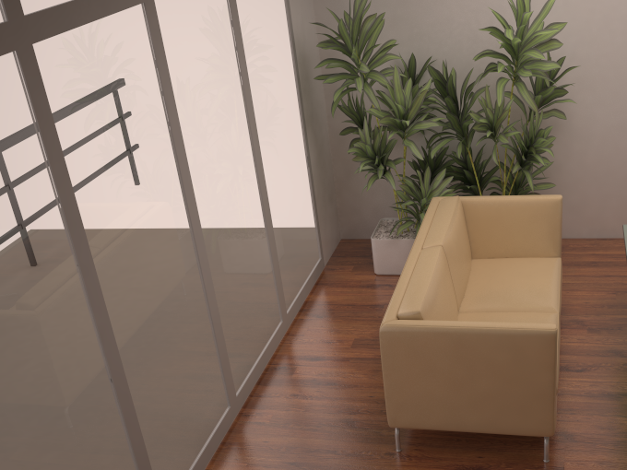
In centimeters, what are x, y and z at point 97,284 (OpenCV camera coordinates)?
(-91, 21, 343)

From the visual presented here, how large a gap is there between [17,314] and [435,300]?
7.12ft

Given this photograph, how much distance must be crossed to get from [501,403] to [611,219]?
2.93m

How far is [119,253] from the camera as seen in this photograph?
362 cm

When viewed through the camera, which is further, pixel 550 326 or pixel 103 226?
pixel 550 326

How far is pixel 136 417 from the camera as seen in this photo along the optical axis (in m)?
3.71

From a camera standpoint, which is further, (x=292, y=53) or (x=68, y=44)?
(x=292, y=53)

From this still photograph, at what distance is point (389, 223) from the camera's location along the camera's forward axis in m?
6.59

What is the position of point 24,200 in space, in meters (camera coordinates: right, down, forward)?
(-1.05, -0.12, 3.00)

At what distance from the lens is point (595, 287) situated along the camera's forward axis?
5761 mm

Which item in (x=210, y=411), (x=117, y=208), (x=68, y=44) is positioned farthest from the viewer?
(x=210, y=411)

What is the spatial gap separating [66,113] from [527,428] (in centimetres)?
264

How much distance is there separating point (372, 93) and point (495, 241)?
1319 mm

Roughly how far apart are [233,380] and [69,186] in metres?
1.94

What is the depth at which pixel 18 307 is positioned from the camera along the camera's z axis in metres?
2.95

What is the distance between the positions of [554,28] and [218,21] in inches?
87.0

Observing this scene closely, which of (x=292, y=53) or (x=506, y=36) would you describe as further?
(x=292, y=53)

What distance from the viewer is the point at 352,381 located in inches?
199

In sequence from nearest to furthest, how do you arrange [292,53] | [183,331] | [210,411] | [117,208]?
[117,208], [183,331], [210,411], [292,53]

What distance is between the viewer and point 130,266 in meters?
3.70

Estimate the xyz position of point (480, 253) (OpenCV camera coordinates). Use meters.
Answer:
(1.14, 0.13, 5.54)

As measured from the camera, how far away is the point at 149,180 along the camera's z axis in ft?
12.8

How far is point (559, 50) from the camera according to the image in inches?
238
